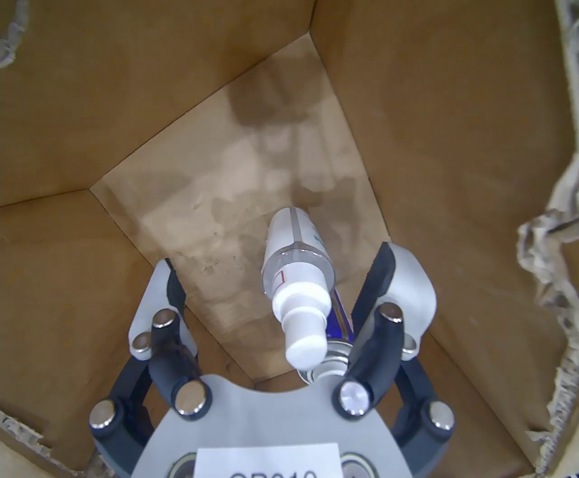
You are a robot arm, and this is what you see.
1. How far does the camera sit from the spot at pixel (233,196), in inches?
7.6 in
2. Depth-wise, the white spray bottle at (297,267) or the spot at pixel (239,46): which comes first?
the white spray bottle at (297,267)
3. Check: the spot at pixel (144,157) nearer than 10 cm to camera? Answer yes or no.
no
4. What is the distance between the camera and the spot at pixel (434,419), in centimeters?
6.3 cm
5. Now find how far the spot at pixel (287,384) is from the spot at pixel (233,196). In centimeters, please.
22.7 cm
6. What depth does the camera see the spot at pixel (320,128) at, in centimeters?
17.3 cm
